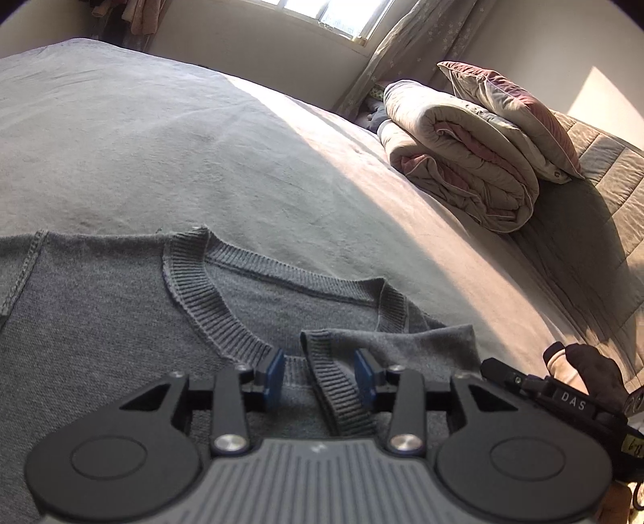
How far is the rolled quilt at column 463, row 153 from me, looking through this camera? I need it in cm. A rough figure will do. Somewhere near 70cm.
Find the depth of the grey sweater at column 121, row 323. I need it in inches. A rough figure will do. Looks like 5in.
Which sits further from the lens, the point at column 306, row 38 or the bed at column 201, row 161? The point at column 306, row 38 is deeper.
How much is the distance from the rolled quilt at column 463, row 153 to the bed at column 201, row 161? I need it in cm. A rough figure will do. Roughly 70cm.
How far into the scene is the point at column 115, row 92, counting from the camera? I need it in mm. 376mm from the camera.
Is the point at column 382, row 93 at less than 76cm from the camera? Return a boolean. False
